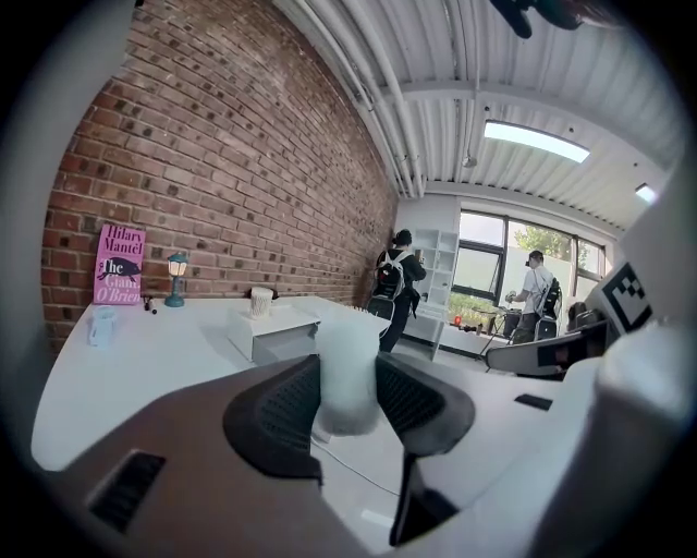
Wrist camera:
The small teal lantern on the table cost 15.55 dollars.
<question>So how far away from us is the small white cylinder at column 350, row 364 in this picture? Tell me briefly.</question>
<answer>It's 0.09 meters away.</answer>
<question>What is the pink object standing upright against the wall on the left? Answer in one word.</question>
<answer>Book</answer>
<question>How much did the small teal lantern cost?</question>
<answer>The small teal lantern cost 15.55 dollars.</answer>
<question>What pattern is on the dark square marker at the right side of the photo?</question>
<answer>Black and white blocks</answer>
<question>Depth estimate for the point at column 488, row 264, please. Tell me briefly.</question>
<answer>2.57 meters, roughly.</answer>
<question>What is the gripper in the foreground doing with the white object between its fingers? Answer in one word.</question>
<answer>Grasping</answer>
